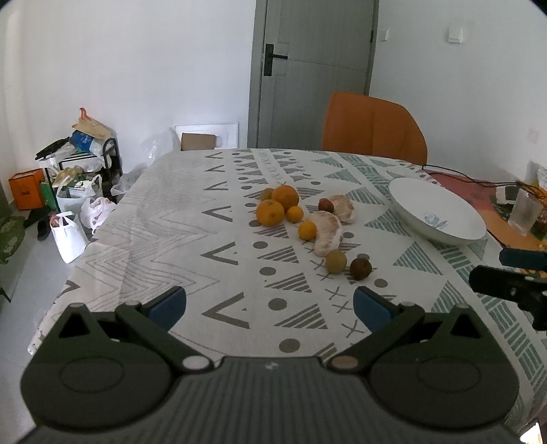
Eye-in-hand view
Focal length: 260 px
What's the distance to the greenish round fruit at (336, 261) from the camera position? 277 mm.
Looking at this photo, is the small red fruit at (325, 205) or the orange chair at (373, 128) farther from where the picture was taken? The orange chair.
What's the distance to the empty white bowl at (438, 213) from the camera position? 414 mm.
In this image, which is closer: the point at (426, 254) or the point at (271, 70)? The point at (426, 254).
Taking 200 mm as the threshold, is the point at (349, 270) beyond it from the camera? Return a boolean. True
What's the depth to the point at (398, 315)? 91 mm.
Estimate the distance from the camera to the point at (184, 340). 201 mm.
